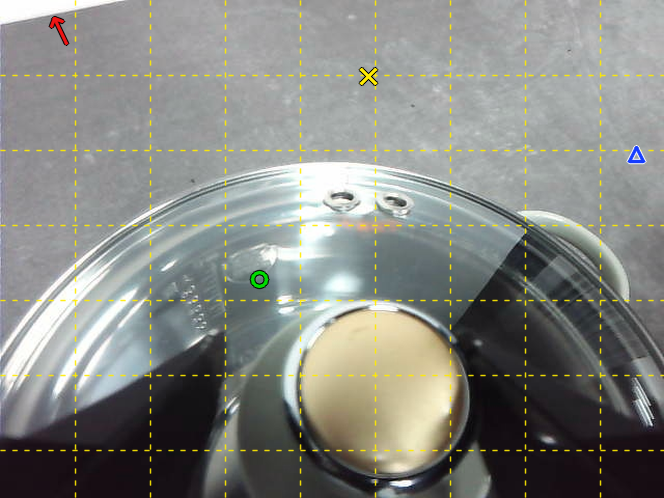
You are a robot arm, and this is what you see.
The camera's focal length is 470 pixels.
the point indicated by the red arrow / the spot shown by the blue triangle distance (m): 0.622
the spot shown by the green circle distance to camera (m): 0.210
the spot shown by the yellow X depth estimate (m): 0.495
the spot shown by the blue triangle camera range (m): 0.456
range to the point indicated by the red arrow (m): 0.515
